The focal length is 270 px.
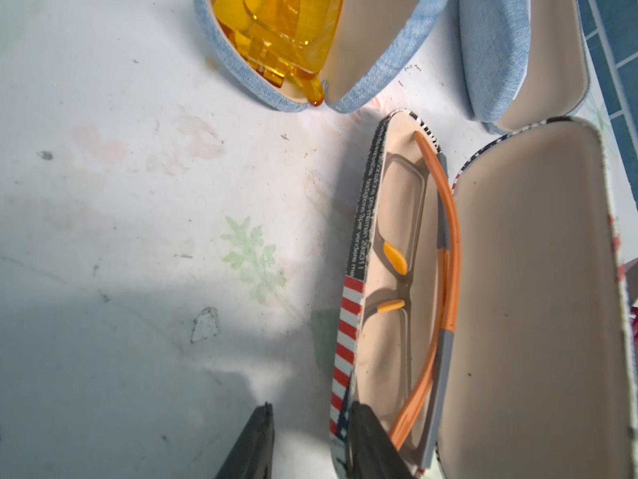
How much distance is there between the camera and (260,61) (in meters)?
0.107

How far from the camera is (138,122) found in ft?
0.332

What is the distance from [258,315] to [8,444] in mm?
76

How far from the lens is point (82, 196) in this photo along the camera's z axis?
0.088m

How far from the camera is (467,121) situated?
0.209 m

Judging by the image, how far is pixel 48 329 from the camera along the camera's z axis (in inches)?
3.04

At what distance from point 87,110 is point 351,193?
110 mm

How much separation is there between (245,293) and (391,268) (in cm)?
6.8

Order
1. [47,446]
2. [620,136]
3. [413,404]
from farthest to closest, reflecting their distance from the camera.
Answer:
[620,136], [413,404], [47,446]

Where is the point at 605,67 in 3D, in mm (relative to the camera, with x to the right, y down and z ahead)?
(431, -241, 432)

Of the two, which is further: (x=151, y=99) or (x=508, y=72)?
(x=508, y=72)

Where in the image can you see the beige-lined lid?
[533,289]

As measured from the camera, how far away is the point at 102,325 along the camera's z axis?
0.083m

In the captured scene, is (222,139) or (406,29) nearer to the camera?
(406,29)

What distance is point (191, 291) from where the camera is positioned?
3.84 inches

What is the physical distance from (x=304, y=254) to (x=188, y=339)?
2.19 inches

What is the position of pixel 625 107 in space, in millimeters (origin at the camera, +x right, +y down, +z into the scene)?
(448, -180, 418)

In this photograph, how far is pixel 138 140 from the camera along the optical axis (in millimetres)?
100
